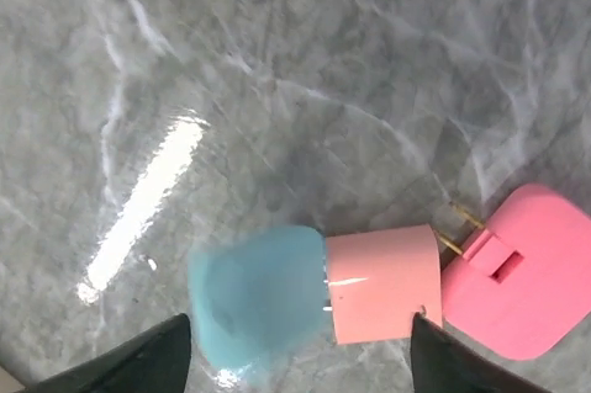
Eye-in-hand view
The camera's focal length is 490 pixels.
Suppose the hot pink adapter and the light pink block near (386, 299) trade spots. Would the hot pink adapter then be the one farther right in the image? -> no
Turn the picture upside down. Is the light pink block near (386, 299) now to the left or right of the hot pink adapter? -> right
